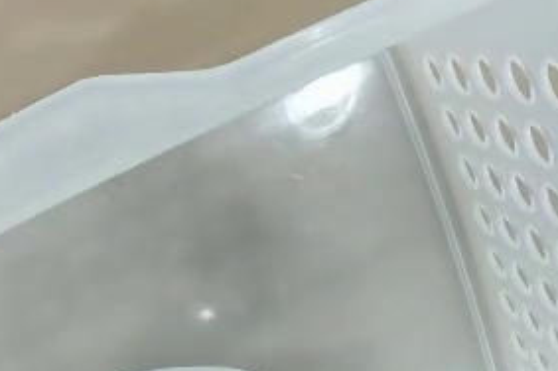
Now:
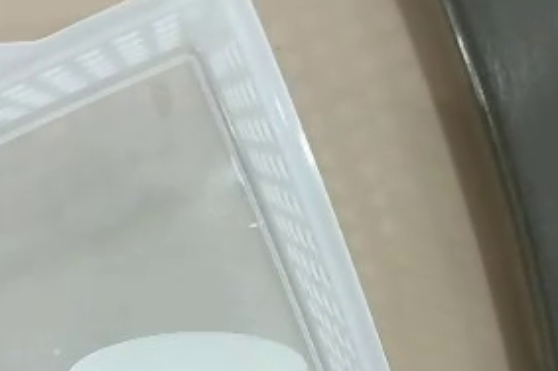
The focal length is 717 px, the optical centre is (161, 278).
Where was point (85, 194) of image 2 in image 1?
[212, 263]
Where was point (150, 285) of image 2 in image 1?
out of view
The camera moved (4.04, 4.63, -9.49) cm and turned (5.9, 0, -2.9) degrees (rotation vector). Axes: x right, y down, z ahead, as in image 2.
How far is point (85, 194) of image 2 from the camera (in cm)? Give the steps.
Same point in image 1: (212, 263)
Lens distortion: small
Corrected for the turn = (212, 263) rotated by (-5.9, 0, 2.9) degrees = (211, 340)
Disparity in y = 340 - 194 = 146 px
Pixels from centre = 340 - 278 = 62 px
Depth = (focal length · move down - pixels from centre · move ahead) / disparity = (717 · 4.63 - 62 · (-9.49)) / 146 = (3319.71 - (-588.38)) / 146 = 3908.09 / 146 = 26.8 cm
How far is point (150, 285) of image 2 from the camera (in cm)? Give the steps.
Same point in image 1: out of view, so can't triangulate
Depth by eye ≈ 27.5 cm
